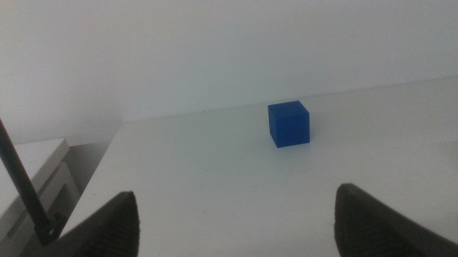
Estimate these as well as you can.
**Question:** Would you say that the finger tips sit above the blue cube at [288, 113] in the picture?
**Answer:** no

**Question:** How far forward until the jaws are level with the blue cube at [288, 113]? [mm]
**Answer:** 347mm

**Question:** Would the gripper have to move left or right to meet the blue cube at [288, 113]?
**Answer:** right

